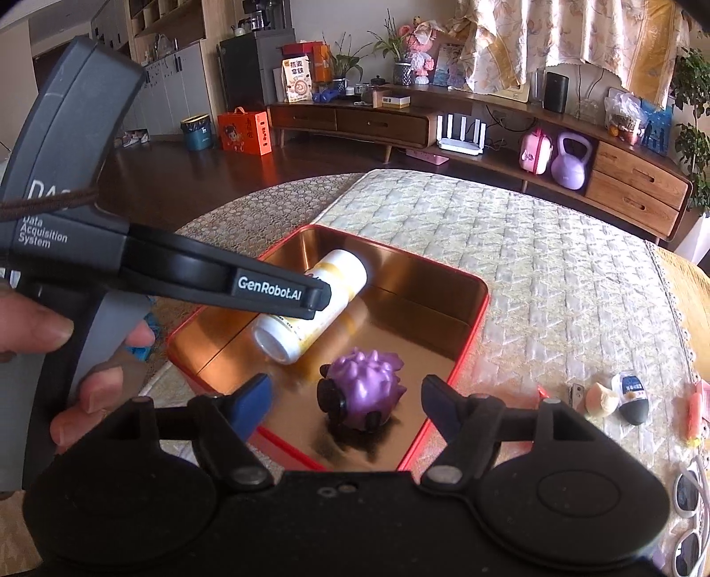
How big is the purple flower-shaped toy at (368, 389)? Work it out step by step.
Physical size ≈ 5.4 cm
Edges: (318, 382), (401, 395)
Apparent size = √((401 - 318)² + (395 - 382)²) = 84 px
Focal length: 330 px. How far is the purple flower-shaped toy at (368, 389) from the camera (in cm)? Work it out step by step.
Distance from the camera = focal length · physical size / apparent size = 330 · 5.4 / 84 = 21.2 cm
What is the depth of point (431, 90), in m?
1.412
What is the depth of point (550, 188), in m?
1.272
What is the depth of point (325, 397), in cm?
20.6
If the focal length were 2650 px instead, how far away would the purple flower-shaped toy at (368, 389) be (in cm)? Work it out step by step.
Distance from the camera = focal length · physical size / apparent size = 2650 · 5.4 / 84 = 170.4 cm
